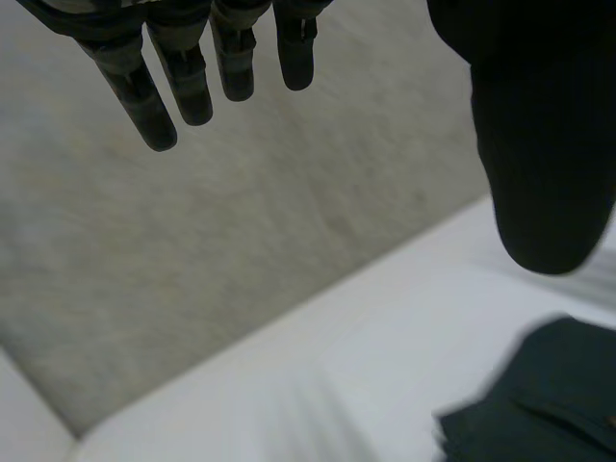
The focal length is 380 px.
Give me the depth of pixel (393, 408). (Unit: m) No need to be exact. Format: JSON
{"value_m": 0.42}
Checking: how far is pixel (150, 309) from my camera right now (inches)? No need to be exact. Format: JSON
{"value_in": 26}
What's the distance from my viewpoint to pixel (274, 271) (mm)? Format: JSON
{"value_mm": 714}
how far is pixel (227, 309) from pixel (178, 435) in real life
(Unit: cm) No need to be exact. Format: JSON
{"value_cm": 22}
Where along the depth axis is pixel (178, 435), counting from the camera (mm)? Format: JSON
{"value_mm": 535}
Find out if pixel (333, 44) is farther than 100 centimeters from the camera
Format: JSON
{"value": false}
